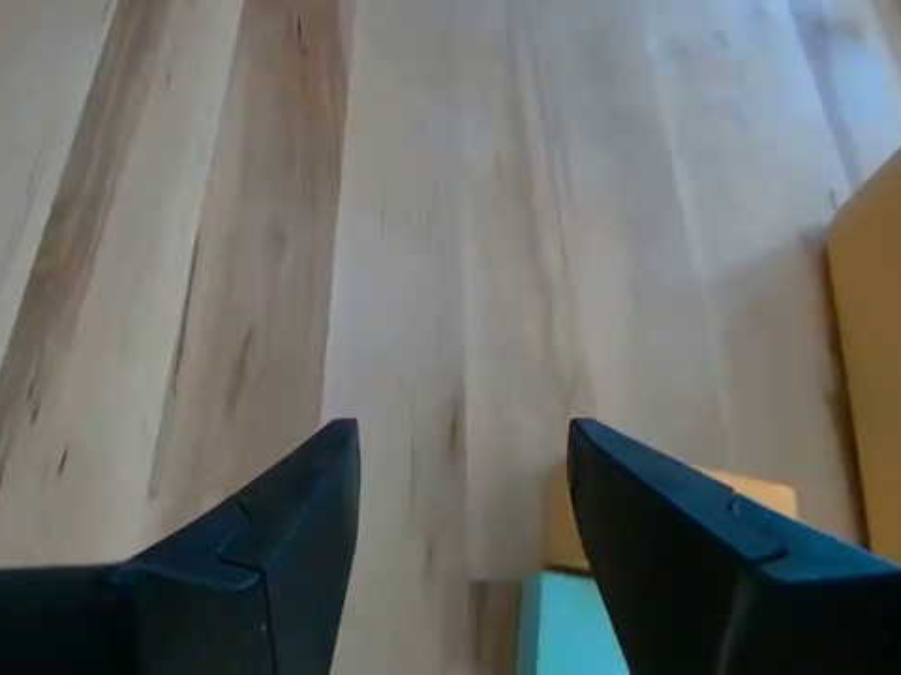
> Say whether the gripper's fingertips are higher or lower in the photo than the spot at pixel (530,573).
Higher.
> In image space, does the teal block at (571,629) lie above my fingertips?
No.
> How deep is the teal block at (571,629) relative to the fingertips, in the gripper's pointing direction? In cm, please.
2.2
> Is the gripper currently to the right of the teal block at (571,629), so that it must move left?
No.
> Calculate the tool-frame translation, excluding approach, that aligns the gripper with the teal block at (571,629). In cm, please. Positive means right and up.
[2.9, -6.6]
